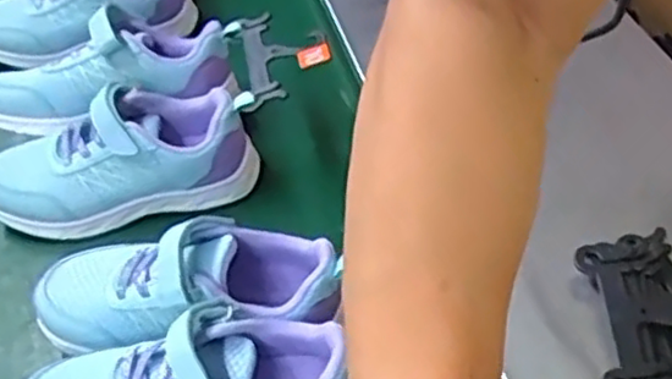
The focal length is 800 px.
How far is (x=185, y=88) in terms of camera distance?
0.61 meters

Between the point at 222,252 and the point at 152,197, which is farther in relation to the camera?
the point at 152,197

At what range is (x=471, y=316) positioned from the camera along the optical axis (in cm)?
26.9

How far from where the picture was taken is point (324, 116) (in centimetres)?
66.0

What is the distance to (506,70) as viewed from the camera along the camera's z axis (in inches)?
11.30

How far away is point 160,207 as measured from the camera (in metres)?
0.58

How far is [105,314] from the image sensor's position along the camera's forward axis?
0.47 metres

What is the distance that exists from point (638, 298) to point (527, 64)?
22.6 centimetres

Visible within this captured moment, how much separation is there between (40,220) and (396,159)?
0.37 metres

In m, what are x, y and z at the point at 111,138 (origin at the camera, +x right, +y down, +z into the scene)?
(-0.150, -0.034, 0.552)

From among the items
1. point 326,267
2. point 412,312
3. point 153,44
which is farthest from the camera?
point 153,44

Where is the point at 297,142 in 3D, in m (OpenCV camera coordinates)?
(-0.030, -0.038, 0.641)

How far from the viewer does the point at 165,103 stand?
0.60m

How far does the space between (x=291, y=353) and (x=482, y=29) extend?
0.25 meters

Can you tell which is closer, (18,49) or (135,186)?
(135,186)

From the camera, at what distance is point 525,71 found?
0.29m

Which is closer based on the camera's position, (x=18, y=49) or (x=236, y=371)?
(x=236, y=371)

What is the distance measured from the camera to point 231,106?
0.57m

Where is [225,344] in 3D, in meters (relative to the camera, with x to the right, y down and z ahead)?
(-0.058, 0.082, 0.433)

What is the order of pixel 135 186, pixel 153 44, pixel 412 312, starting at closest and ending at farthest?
1. pixel 412 312
2. pixel 135 186
3. pixel 153 44

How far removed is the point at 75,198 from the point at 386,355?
365 mm

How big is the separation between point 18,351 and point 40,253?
0.261ft

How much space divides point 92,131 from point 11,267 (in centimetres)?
10.8
